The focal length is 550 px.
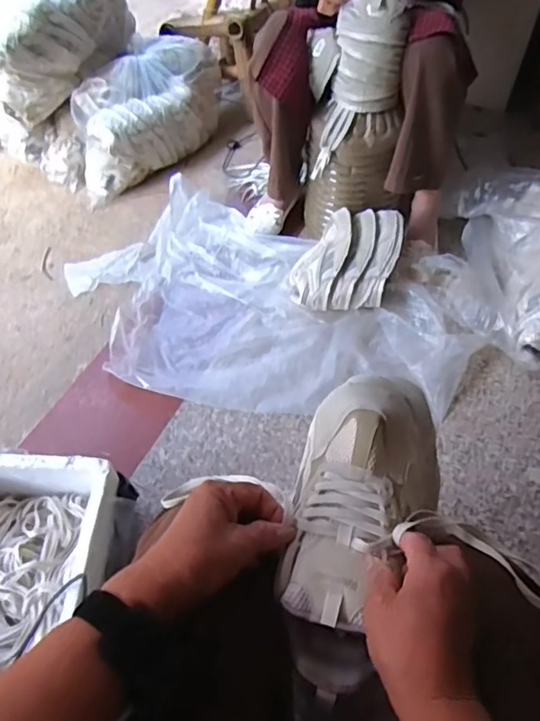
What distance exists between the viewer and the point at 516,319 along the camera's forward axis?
1047mm

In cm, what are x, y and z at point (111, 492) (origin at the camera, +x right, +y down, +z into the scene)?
(-22.8, 19.1, 79.7)

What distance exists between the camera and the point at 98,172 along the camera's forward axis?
1406mm

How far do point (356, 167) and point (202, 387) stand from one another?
529mm

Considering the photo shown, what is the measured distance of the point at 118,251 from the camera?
1302 millimetres

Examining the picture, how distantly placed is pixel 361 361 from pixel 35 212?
98.5 centimetres

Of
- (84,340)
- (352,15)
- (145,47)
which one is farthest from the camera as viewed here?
(145,47)

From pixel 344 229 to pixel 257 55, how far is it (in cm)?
35.4

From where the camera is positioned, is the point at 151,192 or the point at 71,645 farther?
the point at 151,192

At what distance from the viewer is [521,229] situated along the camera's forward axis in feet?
3.560

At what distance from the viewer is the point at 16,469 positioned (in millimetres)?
805

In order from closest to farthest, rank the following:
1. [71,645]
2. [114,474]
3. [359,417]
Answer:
[71,645], [359,417], [114,474]

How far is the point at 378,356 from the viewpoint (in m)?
1.091

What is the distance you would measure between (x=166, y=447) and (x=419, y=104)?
0.755m

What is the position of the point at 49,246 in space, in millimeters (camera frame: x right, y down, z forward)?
(-548, -284, 1376)

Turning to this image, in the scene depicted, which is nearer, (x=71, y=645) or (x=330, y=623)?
(x=71, y=645)

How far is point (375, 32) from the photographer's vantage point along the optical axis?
91.4cm

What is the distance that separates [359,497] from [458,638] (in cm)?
12.5

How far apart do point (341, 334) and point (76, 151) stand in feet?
3.015

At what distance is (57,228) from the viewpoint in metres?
1.418

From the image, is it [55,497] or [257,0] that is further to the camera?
[257,0]

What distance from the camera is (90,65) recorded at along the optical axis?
1387 millimetres

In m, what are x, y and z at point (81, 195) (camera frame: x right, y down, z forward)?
(-0.507, -0.444, 1.483)
